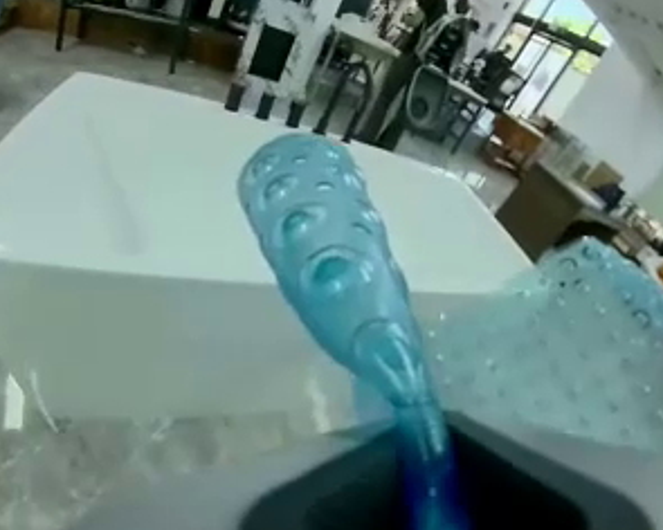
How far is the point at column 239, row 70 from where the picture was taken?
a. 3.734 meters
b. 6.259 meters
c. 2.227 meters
c.
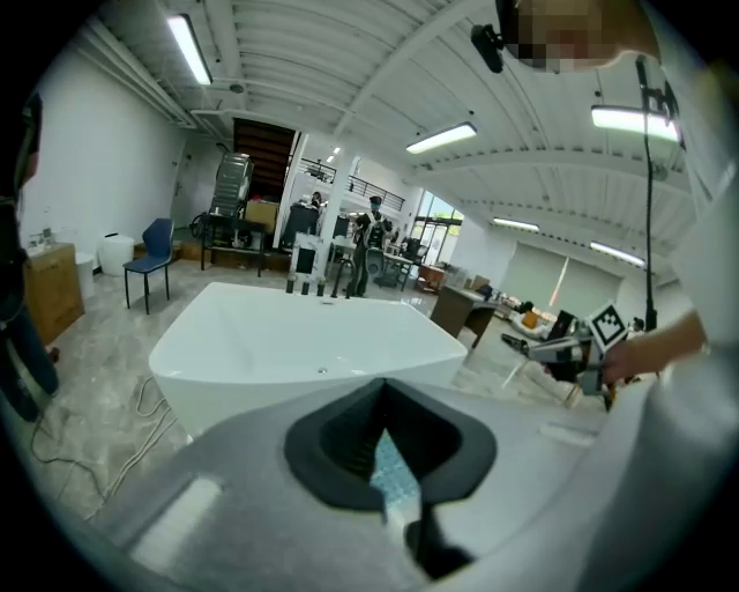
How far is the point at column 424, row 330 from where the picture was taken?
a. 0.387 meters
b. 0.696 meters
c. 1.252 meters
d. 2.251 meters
c.
